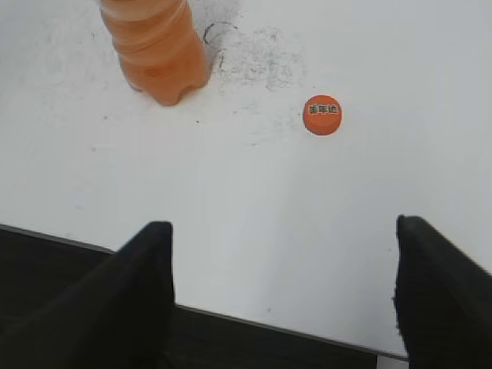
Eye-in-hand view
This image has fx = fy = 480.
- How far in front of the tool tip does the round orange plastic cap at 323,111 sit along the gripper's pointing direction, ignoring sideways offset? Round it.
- 24cm.
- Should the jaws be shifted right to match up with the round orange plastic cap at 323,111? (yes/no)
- Yes.
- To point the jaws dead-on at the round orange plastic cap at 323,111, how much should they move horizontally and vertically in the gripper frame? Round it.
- Right: 3cm; down: 4cm.
